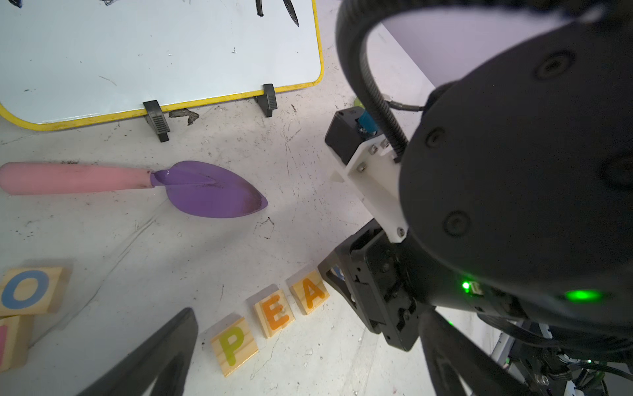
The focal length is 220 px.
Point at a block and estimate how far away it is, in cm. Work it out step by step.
Position in the image: (234, 344)
Opposite edges: (223, 331), (244, 361)
Size in pixels = √((244 - 223)² + (361 - 331)²) = 37 px
Actual size ≈ 2.9 cm
Depth = focal length × actual size / size in pixels = 220 × 2.9 / 37 = 17.2 cm
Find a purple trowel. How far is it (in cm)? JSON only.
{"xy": [207, 191], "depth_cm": 21.8}
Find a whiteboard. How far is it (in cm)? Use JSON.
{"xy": [91, 58], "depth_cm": 20.5}
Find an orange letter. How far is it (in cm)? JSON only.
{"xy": [308, 285], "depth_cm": 23.1}
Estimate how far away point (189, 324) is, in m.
0.089
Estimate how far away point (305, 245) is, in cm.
26.1
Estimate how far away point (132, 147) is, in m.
0.238
